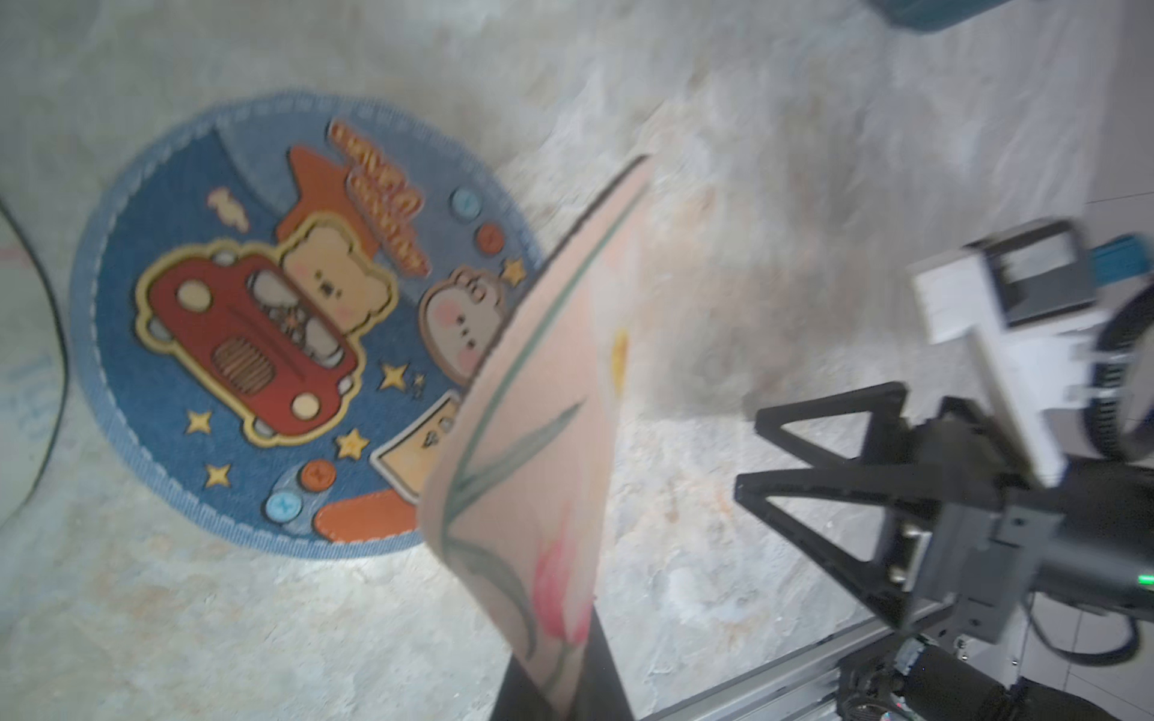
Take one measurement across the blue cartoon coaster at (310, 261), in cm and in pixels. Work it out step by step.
True size ≈ 16.5 cm
Edges: (192, 519), (377, 102)
Size in the image = √((377 - 192)² + (519 - 102)²) = 456 px
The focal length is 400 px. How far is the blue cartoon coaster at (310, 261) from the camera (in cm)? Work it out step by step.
Depth = focal length × true size / size in the image = 400 × 16.5 / 456 = 14.5 cm
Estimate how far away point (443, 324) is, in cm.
17.8
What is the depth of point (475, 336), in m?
0.18
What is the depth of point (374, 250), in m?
0.16
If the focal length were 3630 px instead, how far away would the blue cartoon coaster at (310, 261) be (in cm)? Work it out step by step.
Depth = focal length × true size / size in the image = 3630 × 16.5 / 456 = 131.3 cm
